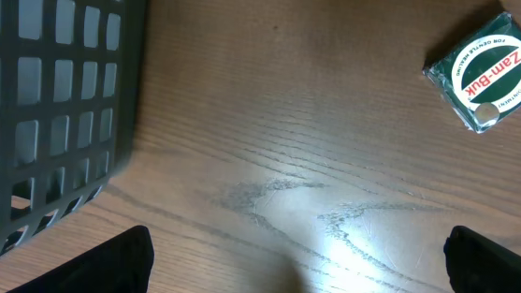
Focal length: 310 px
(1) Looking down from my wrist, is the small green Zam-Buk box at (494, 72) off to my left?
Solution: Nope
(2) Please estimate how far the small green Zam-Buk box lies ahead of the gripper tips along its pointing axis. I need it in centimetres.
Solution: 14.3 centimetres
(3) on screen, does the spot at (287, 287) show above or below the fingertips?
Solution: Below
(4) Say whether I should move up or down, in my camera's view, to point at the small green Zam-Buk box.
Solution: Up
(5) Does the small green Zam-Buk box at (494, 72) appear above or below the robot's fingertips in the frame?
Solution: Above
